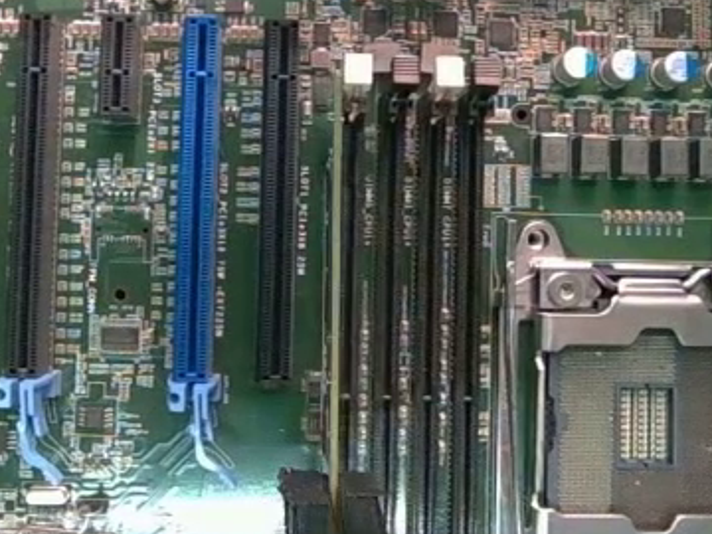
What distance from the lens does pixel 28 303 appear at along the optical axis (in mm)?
190

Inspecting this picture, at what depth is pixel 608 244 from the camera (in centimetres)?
21.0

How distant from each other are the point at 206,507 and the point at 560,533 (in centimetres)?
8.9

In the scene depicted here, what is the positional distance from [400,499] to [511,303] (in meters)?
0.057

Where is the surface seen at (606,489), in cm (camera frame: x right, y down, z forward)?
(6.3, 5.6, 20.9)

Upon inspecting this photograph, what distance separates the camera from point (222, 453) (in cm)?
20.2

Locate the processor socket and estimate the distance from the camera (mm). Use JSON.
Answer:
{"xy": [643, 406], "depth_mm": 210}

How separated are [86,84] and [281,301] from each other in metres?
0.076

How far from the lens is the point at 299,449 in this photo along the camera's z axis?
20.4cm

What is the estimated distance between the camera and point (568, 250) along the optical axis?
208 mm

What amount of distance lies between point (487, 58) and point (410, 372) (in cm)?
8.4

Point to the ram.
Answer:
(337, 307)

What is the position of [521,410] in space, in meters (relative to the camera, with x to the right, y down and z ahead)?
(0.042, 0.036, 0.207)

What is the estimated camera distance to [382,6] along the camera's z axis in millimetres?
201

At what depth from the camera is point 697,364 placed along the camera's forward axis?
0.210m

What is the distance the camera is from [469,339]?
0.205 meters
